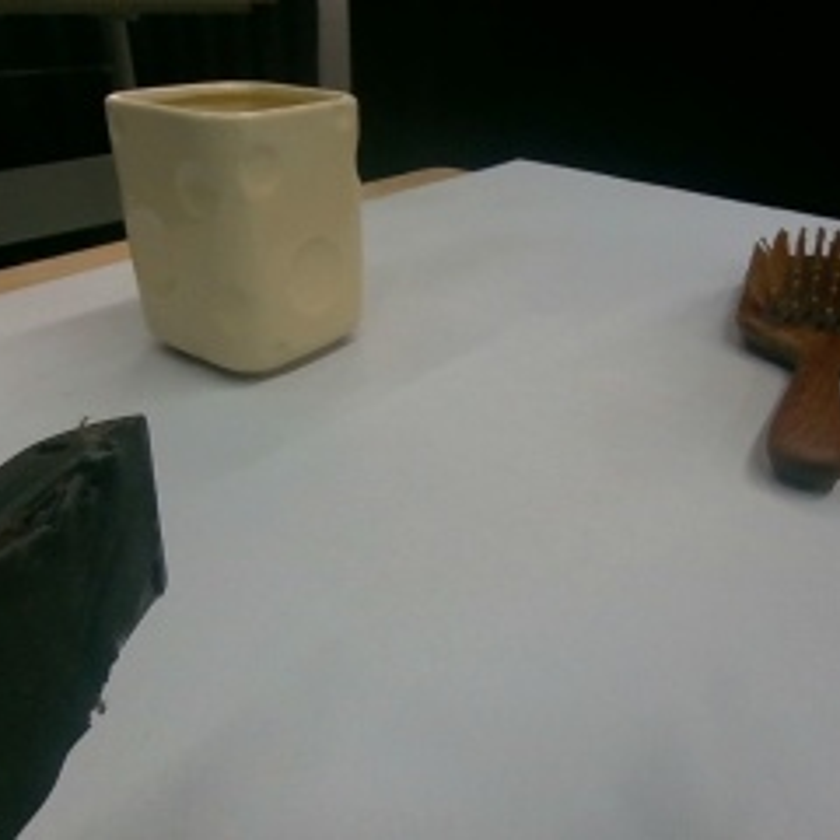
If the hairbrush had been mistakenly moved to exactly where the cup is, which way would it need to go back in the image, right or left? Right.
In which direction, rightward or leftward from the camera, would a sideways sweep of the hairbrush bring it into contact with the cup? Leftward.
